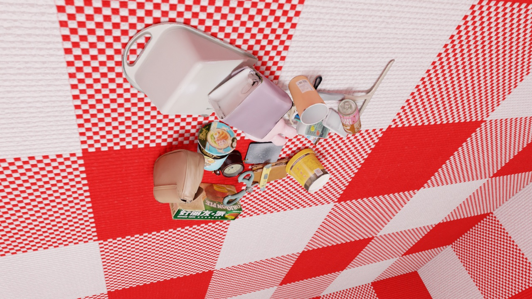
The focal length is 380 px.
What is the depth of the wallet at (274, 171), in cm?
133.4
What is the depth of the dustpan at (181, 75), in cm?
89.1
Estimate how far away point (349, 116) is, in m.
1.126
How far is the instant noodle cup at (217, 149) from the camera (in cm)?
108.8
